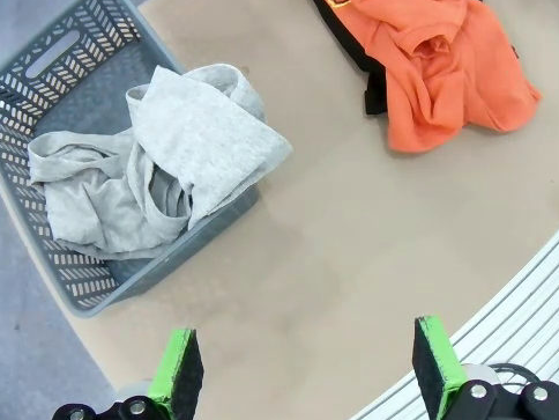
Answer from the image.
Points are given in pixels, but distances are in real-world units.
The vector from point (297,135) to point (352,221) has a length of 11.9 cm.
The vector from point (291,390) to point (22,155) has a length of 42.4 cm.
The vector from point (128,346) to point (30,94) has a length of 34.0 cm.
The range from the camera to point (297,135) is 48.7 cm.
